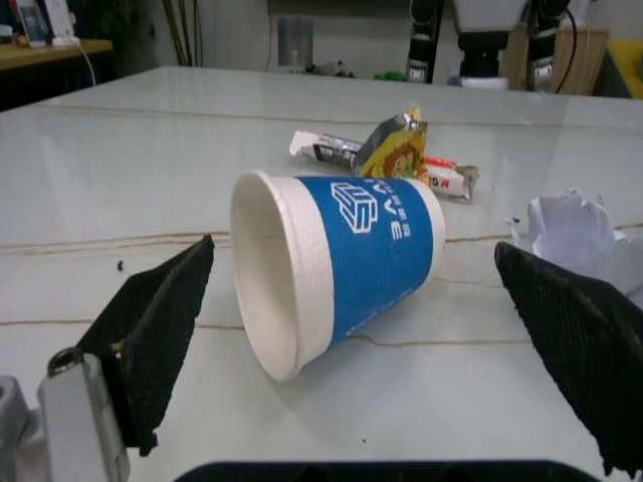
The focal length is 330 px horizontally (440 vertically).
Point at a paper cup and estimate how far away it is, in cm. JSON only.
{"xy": [332, 250], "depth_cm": 13.5}
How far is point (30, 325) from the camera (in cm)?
19.4
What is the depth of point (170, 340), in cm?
8.3
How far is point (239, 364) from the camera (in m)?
0.172
